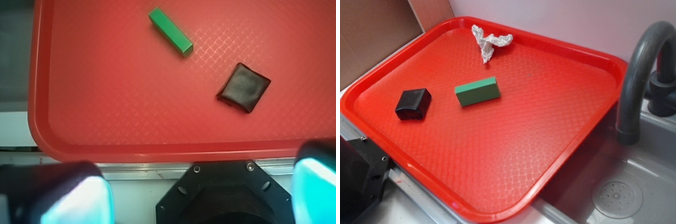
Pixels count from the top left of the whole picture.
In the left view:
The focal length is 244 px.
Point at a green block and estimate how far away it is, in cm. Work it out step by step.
Location: (170, 32)
Edges: (151, 10), (189, 51)
Size in pixels = sqrt((189 - 151)^2 + (51 - 10)^2) = 56 px
Real size: about 6.6 cm
Depth = focal length * real size / size in pixels = 244 * 6.6 / 56 = 28.8 cm
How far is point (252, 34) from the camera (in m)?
0.308
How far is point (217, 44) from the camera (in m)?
0.306
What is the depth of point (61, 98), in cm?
29.3
